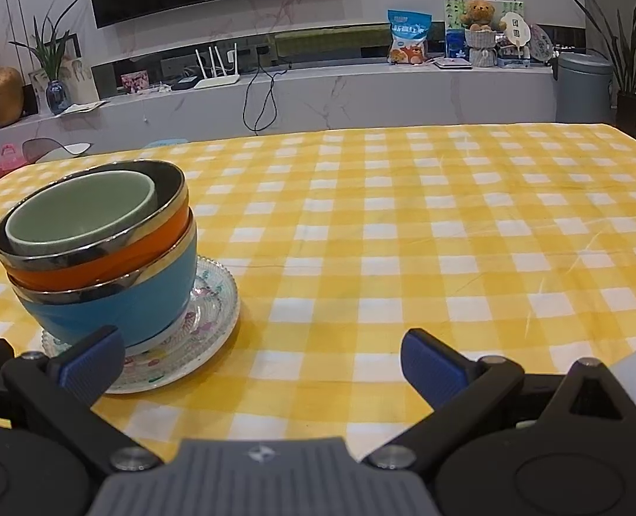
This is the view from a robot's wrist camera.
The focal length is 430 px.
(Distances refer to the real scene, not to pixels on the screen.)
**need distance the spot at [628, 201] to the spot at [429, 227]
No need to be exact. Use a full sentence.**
A string stretched from the spot at [628, 201] to the spot at [429, 227] would measure 25 centimetres.

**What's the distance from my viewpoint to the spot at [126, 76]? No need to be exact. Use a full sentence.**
Relative to the camera, the spot at [126, 76] sits at a depth of 198 centimetres.

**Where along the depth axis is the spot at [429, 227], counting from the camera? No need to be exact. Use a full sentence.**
The z-distance from the camera to the spot at [429, 227] is 40 centimetres.

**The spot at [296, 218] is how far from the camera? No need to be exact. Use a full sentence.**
The picture puts the spot at [296, 218] at a depth of 44 centimetres.

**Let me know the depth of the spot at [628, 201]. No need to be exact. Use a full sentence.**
Along the camera's viewing axis, the spot at [628, 201] is 40 centimetres out.

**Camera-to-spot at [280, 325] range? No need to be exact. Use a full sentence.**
The z-distance from the camera to the spot at [280, 325] is 30 centimetres.

